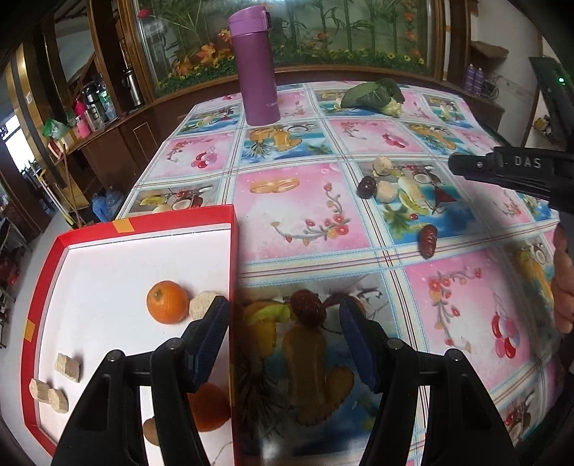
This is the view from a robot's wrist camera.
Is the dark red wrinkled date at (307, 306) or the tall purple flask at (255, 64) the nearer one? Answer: the dark red wrinkled date
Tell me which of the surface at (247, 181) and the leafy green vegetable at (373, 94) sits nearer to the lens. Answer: the surface at (247, 181)
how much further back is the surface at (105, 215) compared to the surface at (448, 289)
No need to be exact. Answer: approx. 104 cm
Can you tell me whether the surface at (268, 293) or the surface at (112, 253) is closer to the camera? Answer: the surface at (268, 293)
